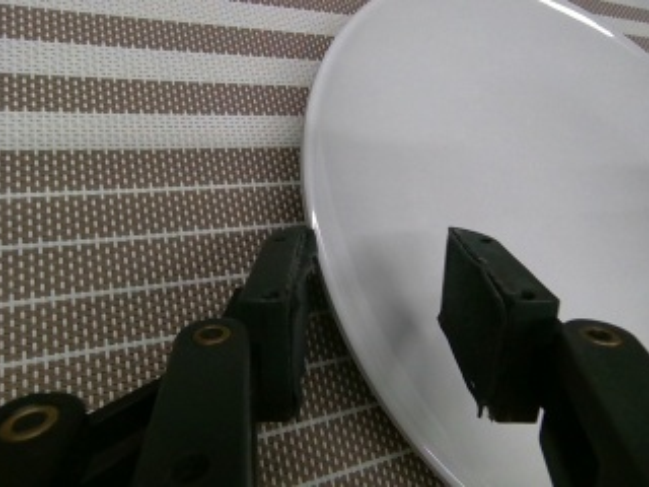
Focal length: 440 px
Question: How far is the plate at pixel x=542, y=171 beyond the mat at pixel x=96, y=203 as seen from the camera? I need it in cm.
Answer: About 5.3 centimetres further away.

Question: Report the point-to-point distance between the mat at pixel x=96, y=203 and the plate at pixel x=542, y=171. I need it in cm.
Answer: approx 14.8 centimetres

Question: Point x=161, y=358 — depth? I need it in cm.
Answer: The depth is 10.1 centimetres.

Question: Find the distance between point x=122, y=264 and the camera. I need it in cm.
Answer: Depth: 10.5 centimetres.

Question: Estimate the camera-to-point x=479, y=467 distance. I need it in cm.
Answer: Roughly 9.2 centimetres from the viewpoint.

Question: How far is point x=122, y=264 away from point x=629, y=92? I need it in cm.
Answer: Just about 20.9 centimetres.

